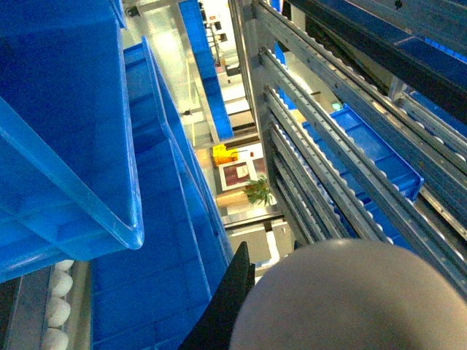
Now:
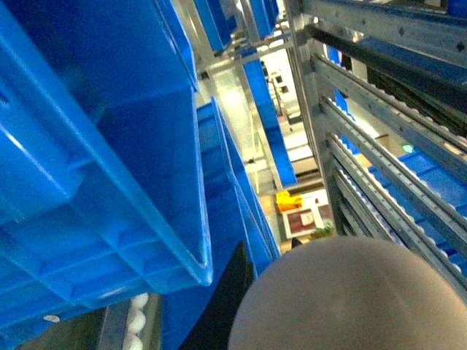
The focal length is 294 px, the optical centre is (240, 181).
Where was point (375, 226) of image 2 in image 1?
[305, 179]
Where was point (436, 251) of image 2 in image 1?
[355, 201]
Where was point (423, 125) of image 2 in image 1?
[356, 83]
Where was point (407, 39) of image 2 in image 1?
out of view
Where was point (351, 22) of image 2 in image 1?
out of view
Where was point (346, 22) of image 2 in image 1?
out of view
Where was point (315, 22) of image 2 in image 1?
out of view
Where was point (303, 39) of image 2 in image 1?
out of view
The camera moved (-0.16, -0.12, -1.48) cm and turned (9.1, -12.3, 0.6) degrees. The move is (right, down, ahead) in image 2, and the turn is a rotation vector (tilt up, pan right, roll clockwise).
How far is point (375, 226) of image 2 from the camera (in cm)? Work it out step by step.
Match in image 1: (305, 179)
Lens distortion: small
Corrected for the turn = (305, 179) rotated by (-9.1, 12.3, -0.6) degrees = (377, 227)
Shift in x = 377 − 375 = 2 px, too small to triangulate
Depth ≈ 93.0 cm
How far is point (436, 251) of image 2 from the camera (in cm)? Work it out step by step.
Match in image 1: (355, 201)
Lens distortion: small
Corrected for the turn = (355, 201) rotated by (-9.1, 12.3, -0.6) degrees = (441, 253)
Shift in x = 441 − 436 = 5 px, too small to triangulate
Depth ≈ 63.5 cm
